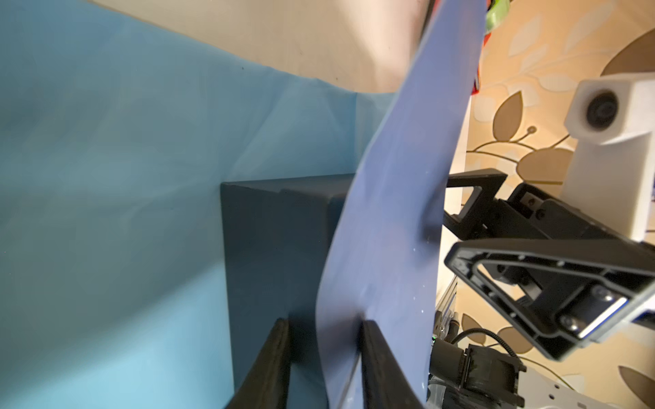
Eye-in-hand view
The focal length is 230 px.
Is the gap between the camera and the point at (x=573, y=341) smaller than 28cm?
Yes
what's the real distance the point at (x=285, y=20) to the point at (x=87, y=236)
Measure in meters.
It's about 0.137m.
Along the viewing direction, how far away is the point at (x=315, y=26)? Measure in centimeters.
It's about 15.0cm away.
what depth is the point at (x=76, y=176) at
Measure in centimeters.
The camera is 7.8cm from the point at (x=76, y=176).
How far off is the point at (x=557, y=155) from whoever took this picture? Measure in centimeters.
53.1cm, roughly.
